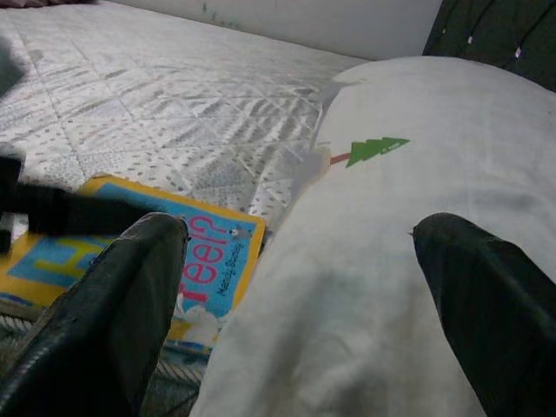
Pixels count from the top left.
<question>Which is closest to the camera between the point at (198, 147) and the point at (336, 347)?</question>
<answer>the point at (336, 347)</answer>
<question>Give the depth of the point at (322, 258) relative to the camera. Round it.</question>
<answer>~20 centimeters</answer>
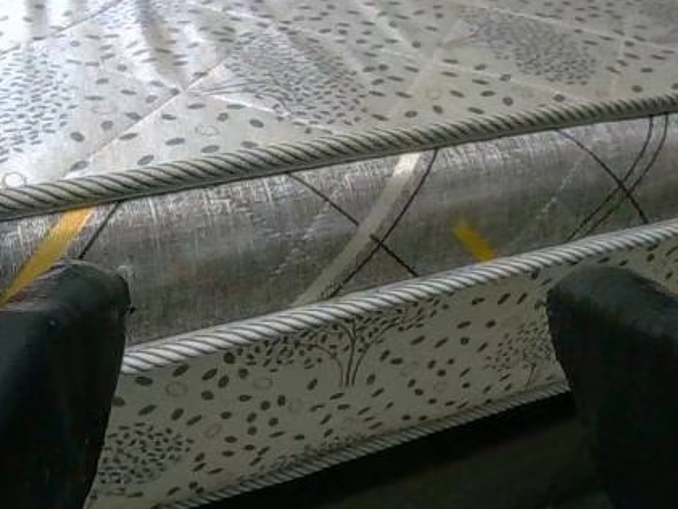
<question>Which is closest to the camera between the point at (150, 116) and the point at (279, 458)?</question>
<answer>the point at (150, 116)</answer>
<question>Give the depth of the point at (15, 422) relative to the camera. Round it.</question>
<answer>~6 centimeters</answer>
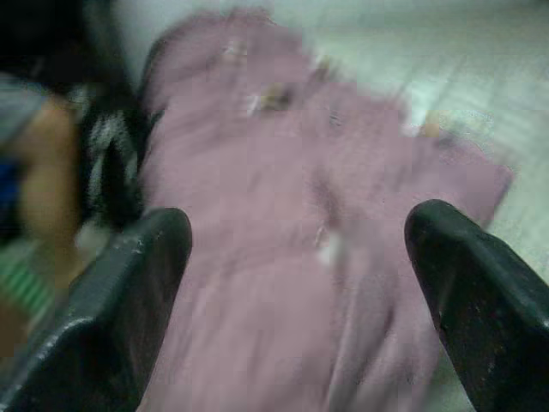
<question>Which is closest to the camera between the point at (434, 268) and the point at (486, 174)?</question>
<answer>the point at (434, 268)</answer>
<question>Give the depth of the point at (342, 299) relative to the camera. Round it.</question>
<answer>~27 centimeters</answer>
